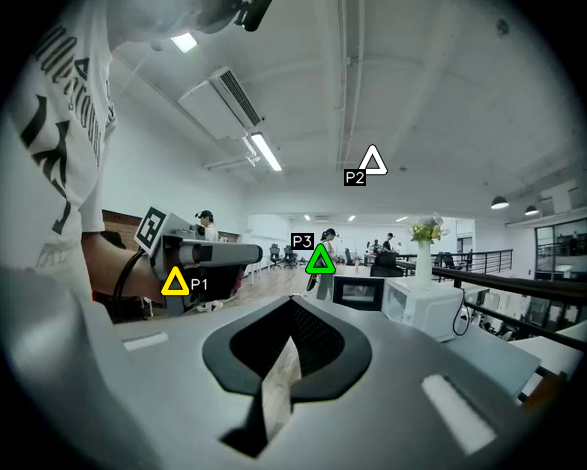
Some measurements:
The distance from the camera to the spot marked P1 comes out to 0.14 m.
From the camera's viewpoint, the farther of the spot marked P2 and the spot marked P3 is the spot marked P2.
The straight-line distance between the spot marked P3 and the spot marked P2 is 2.93 m.
